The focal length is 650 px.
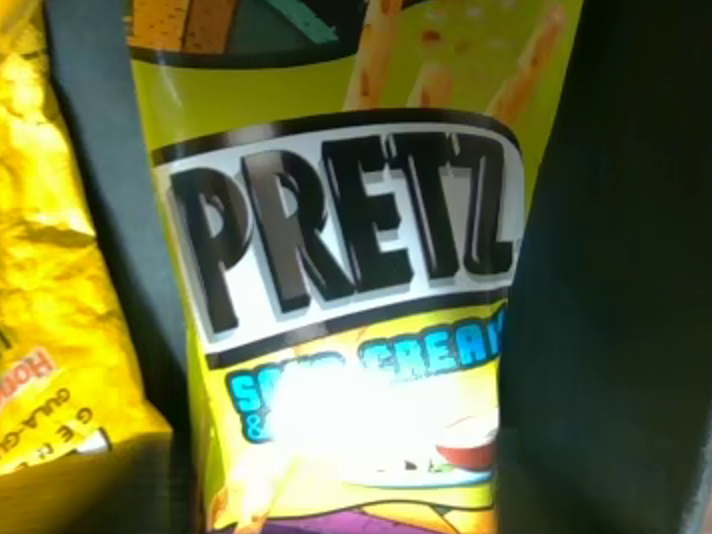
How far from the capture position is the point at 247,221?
10.6 cm

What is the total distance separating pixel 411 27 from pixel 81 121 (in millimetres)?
72

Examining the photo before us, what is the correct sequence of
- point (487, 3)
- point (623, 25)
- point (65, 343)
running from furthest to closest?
point (623, 25), point (65, 343), point (487, 3)

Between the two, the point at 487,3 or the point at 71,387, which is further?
the point at 71,387

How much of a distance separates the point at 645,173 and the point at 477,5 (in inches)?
3.21

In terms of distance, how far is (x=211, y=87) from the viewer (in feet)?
0.34

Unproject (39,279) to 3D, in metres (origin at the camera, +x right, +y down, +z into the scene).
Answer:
(-0.060, 0.002, 0.119)

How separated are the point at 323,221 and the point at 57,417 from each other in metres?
0.07

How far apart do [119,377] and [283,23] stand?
0.08 metres

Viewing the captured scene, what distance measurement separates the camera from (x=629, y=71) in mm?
151

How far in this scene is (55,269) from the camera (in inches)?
4.77

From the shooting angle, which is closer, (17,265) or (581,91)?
(17,265)

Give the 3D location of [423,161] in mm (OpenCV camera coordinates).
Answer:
(11, -17, 107)

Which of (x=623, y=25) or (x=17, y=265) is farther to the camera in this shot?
(x=623, y=25)

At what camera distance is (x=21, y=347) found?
11.7 cm

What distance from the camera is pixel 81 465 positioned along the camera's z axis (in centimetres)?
13.3

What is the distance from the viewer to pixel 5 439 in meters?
0.12

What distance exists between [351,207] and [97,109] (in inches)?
2.47

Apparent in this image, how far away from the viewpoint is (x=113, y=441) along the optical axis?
0.442 ft

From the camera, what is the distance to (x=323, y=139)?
0.343ft

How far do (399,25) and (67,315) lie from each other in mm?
82

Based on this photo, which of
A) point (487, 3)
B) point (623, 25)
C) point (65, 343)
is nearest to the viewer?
point (487, 3)

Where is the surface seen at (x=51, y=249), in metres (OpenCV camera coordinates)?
(-0.058, -0.003, 0.120)
